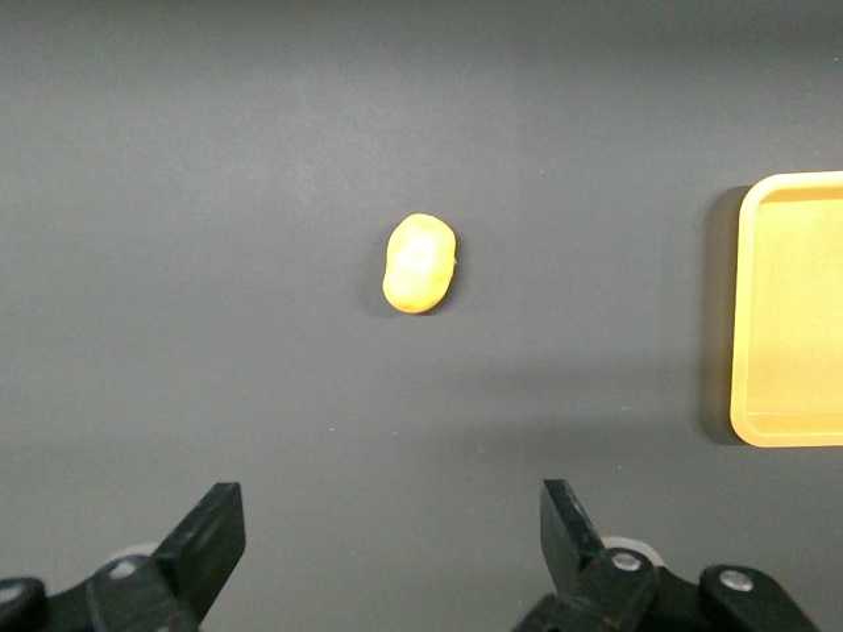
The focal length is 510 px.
Q: How far must the fingertips go to be at the small oval yellow-tan potato (metres)? No need to be exact.
A: 0.34 m
